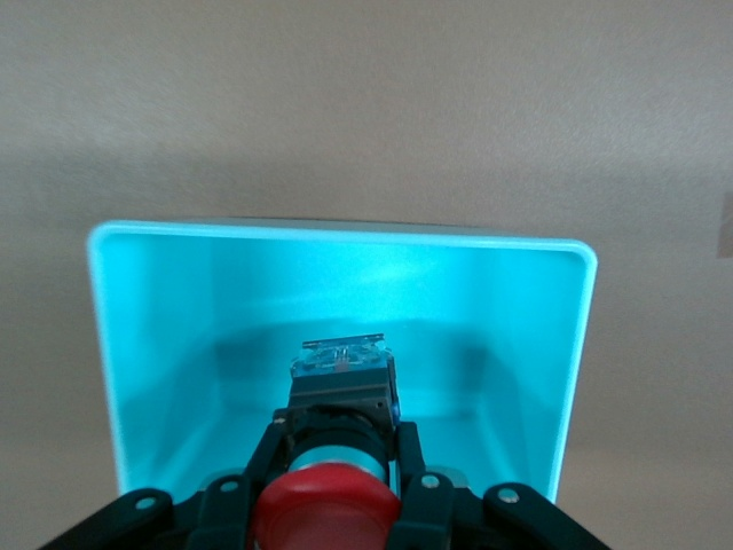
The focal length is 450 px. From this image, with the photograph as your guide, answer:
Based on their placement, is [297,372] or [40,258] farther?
[40,258]

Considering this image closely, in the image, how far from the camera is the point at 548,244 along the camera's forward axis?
0.416 ft

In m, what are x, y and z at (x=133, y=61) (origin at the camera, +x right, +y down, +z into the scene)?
(-0.095, -0.088, 0.177)

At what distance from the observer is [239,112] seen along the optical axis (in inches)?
7.16

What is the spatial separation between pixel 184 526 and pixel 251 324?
106 millimetres

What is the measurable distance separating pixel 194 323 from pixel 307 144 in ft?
0.29

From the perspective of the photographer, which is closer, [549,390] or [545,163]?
[549,390]

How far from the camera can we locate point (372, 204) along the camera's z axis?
0.628 ft

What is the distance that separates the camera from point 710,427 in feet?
0.72

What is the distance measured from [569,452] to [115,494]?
0.23m

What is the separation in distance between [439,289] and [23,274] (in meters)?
0.19

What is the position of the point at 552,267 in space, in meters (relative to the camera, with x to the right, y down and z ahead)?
(0.061, -0.004, 0.147)

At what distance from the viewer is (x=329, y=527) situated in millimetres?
100

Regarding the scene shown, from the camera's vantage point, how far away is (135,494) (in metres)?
0.11

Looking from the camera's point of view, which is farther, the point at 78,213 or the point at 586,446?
the point at 586,446

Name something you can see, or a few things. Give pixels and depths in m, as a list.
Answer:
- red button (328,515): 0.100 m

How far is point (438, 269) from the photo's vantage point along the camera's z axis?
0.20 metres

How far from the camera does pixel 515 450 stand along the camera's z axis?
0.557 ft
